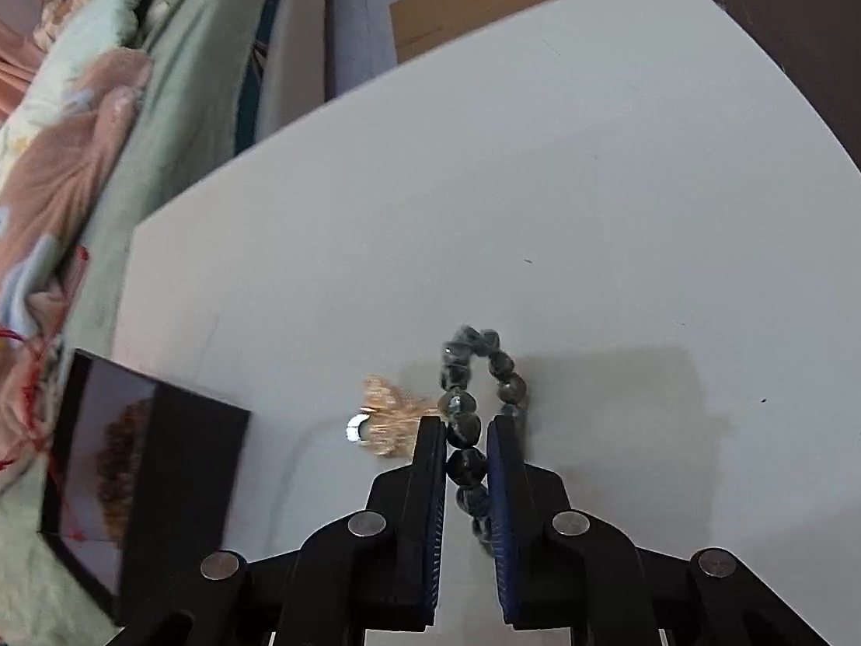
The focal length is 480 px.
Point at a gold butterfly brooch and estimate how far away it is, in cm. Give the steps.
Location: (387, 417)
Opposite edges: (376, 453), (403, 390)
Size in the image = √((403 − 376)² + (453 − 390)²) = 69 px
Actual size ≈ 2.7 cm
Depth = focal length × actual size / size in the image = 480 × 2.7 / 69 = 18.8 cm
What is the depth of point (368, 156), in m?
0.24
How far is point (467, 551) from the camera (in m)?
0.15
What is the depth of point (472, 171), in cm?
21.2
